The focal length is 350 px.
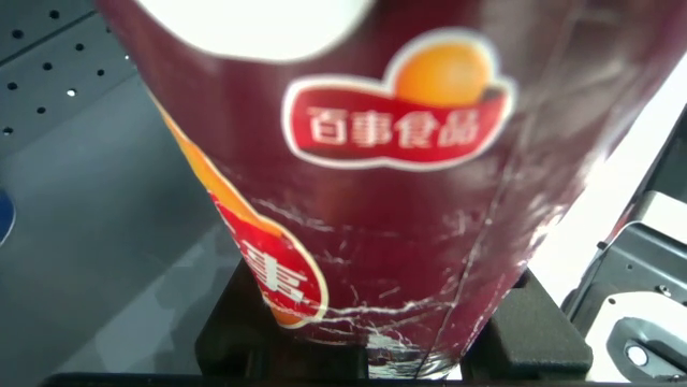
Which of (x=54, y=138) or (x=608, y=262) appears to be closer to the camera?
(x=54, y=138)

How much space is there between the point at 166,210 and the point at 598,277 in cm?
45.0

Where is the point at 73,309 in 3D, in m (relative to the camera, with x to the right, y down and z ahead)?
(-0.169, 0.069, 0.218)

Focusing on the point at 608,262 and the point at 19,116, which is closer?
the point at 19,116

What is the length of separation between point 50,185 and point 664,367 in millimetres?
554

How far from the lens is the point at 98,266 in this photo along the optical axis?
23.2 centimetres

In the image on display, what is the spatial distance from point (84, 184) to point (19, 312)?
3.54 inches

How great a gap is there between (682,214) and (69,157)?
58.0 centimetres

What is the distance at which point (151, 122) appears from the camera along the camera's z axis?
0.282 metres

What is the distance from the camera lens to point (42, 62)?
23.8 cm

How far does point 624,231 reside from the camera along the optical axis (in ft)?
1.297

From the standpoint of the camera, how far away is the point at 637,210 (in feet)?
1.296

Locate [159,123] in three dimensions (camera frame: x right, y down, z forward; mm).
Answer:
(-149, -61, 283)

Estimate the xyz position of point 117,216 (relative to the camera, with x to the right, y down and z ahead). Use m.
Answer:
(-0.161, 0.013, 0.248)

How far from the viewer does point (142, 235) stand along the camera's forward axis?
243mm

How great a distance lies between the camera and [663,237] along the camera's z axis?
37.0 centimetres

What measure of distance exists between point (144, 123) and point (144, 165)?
38 mm

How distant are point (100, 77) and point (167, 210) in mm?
120

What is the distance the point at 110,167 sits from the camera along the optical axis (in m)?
0.261

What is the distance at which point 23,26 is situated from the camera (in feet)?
0.726

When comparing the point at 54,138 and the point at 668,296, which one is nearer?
the point at 54,138
